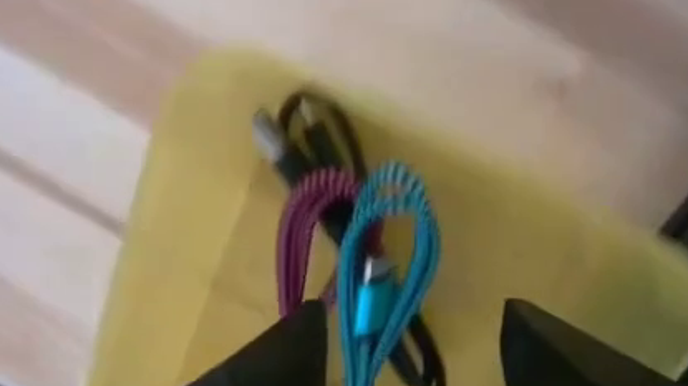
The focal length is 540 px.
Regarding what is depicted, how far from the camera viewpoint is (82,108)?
0.193 meters

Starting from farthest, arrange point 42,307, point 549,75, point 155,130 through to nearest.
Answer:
point 42,307 → point 155,130 → point 549,75

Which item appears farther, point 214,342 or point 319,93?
point 214,342

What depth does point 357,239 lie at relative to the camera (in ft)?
0.500

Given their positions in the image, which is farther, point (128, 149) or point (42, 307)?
point (42, 307)

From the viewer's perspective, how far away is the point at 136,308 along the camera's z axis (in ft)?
0.702

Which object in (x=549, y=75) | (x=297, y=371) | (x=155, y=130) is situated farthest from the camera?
(x=155, y=130)

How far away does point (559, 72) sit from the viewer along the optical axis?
0.164 meters

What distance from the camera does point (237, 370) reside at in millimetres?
73

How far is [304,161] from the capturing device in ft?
0.583

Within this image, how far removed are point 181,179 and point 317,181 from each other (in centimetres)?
5.5

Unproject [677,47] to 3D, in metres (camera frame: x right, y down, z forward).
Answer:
(0.097, -0.042, 0.156)

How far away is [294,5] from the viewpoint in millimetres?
171

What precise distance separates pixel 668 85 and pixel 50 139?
20.5cm

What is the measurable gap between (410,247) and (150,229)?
0.096 metres

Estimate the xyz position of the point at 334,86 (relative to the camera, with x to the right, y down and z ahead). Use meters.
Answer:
(-0.003, -0.034, 0.176)

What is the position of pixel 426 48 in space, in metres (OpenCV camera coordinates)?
(0.025, -0.044, 0.168)

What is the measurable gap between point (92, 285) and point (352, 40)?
13.9 cm

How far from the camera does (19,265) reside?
21.7cm

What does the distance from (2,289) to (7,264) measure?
13 mm

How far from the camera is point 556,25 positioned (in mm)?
161

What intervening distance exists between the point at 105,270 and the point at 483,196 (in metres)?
0.145
